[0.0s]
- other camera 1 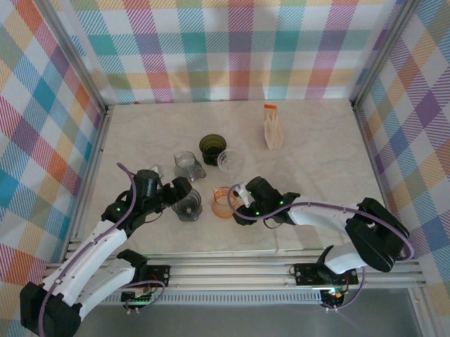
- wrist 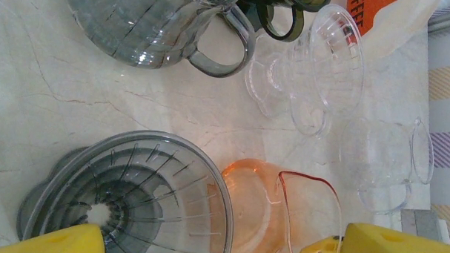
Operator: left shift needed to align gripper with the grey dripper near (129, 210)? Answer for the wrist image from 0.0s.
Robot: yes
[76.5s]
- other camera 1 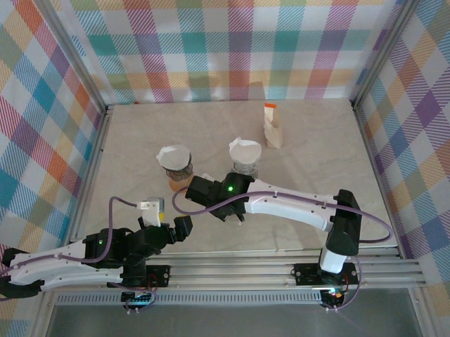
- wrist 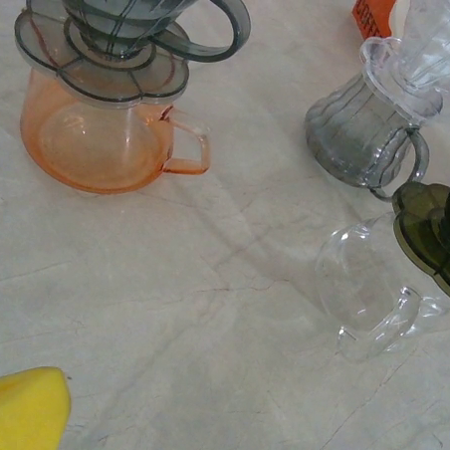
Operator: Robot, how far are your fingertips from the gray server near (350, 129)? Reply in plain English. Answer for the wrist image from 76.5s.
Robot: Straight-line range from the fingertips to the gray server near (350, 129): 29.1cm.
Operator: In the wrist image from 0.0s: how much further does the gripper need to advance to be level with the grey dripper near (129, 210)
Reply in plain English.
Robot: For the fingertips to be even with the grey dripper near (129, 210), the arm must advance 9.0cm.
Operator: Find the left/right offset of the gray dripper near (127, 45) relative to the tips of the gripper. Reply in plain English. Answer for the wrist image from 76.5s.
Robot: Compared with the fingertips, the gray dripper near (127, 45) sits off to the side by 7.1cm left.
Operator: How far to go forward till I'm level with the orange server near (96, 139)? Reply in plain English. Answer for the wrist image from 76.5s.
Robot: Ignoring sideways offset, the orange server near (96, 139) is ahead of the fingertips along the approach axis by 23.1cm.
